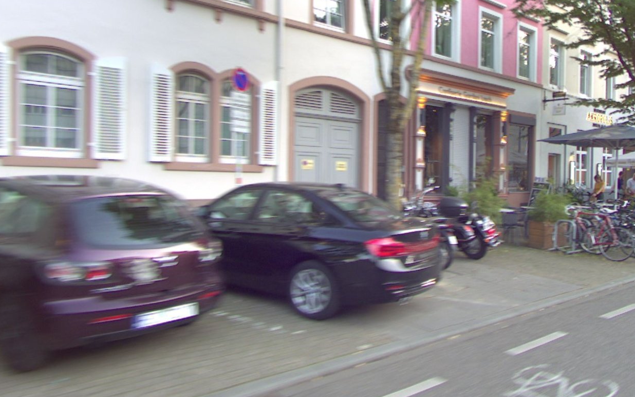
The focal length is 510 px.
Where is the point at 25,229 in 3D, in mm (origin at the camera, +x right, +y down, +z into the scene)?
(-2378, 236, 4409)

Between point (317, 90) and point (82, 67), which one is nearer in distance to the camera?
point (82, 67)

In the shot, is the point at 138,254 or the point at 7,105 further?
the point at 7,105

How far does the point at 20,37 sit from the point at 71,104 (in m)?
1.49

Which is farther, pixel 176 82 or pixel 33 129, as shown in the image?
pixel 176 82

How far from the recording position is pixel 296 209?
6.04 m

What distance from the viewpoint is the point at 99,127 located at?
953cm

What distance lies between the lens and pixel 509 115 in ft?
55.9

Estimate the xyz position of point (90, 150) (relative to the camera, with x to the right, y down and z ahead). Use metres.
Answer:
(-4.06, -0.84, 9.54)

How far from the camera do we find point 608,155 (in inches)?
860

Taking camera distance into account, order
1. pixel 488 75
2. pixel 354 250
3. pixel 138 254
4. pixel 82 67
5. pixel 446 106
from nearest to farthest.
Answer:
pixel 138 254
pixel 354 250
pixel 82 67
pixel 446 106
pixel 488 75

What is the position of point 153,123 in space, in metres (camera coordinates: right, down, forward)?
(-3.11, -1.39, 10.06)

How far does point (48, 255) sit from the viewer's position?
158 inches

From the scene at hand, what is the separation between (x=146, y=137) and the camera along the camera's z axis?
10097mm

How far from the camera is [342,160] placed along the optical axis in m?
13.2

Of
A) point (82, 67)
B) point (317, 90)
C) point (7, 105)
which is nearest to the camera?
point (7, 105)

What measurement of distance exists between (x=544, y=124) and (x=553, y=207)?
8.99 metres

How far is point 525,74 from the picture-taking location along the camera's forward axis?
58.4ft

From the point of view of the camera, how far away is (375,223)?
18.3 ft

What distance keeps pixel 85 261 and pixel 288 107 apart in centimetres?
820

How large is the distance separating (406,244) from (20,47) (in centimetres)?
736

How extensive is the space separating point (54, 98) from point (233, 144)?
136 inches

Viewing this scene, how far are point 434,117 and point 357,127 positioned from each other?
3.38m
